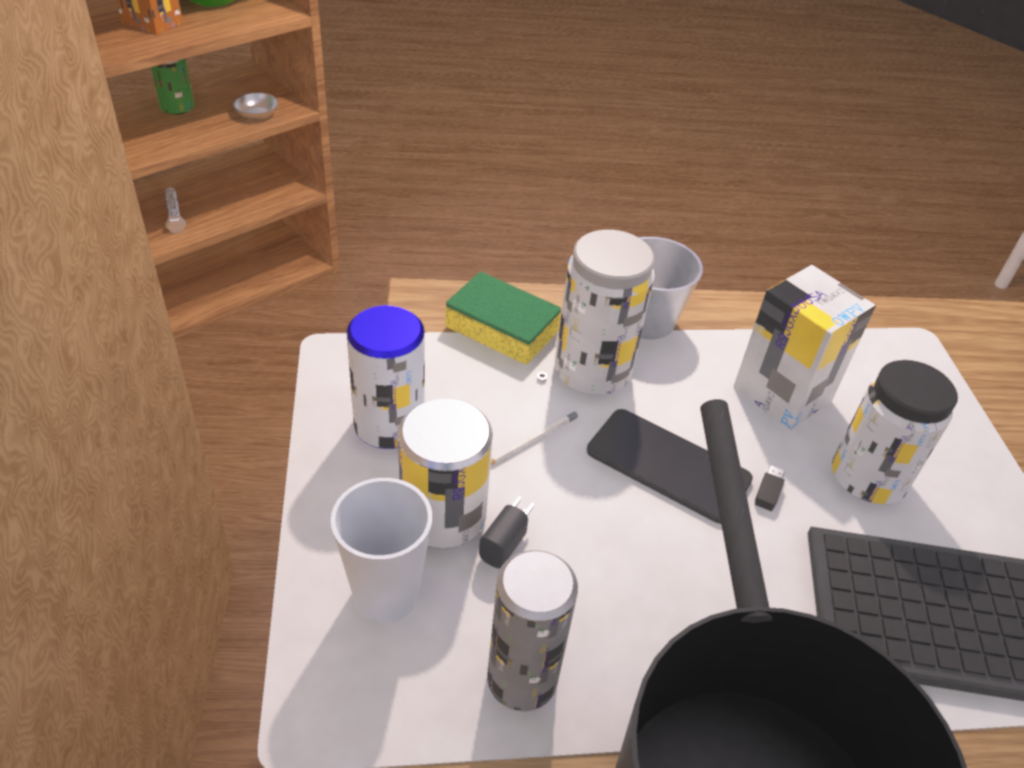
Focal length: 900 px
> I want to know how far the can at [530, 628] is from the sponge at [502, 317].
41.0 cm
> How far is the pencil at [534, 438] to the phone at [659, 461]?
11.7 cm
> please estimate depth for the can at [530, 628]
57.2 cm
> Looking at this photo, what's the depth of the phone at [659, 461]?
82.7 cm
> What's the depth of the pencil at [534, 438] in this frame?
83.9 cm
> Am I right that point [474, 566] is closer to the camera than the sponge at [502, 317], or not? Answer yes or no.
Yes
